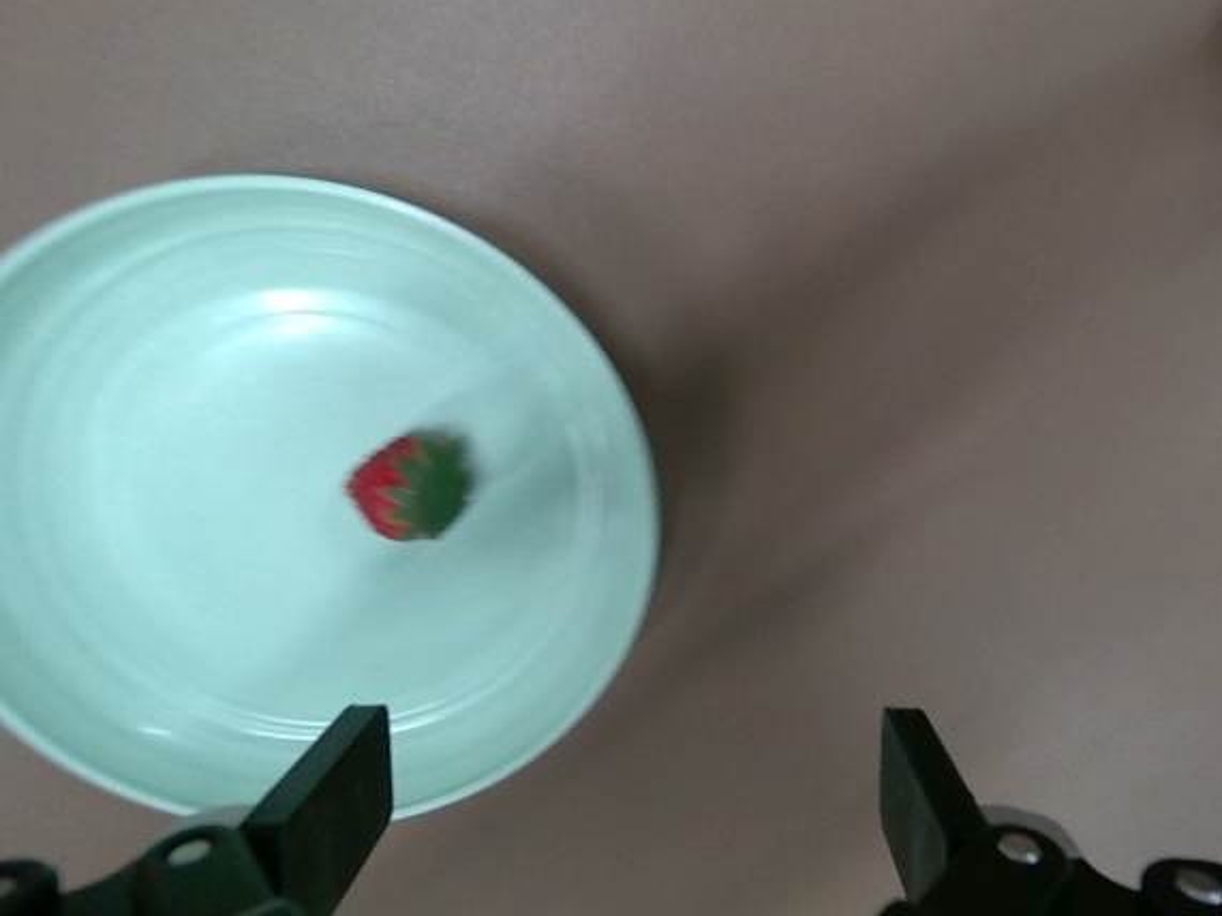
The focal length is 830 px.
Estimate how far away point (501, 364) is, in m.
0.243
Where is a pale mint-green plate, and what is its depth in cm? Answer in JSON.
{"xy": [217, 339], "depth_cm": 23.1}
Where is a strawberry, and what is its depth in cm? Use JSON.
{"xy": [411, 489], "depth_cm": 22.6}
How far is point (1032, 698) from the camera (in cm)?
31.9
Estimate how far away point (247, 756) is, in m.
0.256
